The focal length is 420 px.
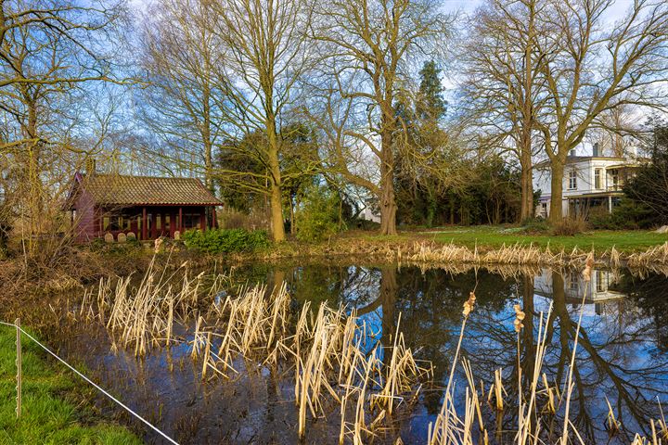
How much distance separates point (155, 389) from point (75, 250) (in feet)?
26.4

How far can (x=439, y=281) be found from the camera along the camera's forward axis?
39.2 feet

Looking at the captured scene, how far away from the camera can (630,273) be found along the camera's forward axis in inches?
481

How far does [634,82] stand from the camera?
20719mm

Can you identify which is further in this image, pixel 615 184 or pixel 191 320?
pixel 615 184

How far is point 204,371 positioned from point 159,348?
1.50 m

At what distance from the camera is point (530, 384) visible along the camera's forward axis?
4703 mm

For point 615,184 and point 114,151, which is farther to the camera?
point 615,184

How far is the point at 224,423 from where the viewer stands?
3883mm

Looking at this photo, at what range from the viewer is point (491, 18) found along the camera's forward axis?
2289 centimetres

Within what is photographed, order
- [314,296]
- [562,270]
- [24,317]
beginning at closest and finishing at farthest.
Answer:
1. [24,317]
2. [314,296]
3. [562,270]

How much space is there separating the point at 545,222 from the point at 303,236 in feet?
42.9

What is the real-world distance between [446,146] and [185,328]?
15646 mm

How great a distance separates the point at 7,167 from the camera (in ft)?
31.2

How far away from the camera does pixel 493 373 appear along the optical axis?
16.6 ft

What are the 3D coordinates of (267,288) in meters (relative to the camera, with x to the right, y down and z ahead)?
(-1.73, 1.73, 10.94)

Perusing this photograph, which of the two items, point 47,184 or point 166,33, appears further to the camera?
point 166,33

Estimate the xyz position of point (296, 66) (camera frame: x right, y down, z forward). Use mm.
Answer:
(-1742, -7248, 19500)

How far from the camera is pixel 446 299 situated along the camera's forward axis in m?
9.50

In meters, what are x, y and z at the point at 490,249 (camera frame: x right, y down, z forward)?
(5.95, 1.04, 16.02)

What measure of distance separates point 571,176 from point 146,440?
44.3 meters

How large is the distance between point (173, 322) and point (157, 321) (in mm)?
566

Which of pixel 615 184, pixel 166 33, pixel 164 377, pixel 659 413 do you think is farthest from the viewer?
pixel 615 184
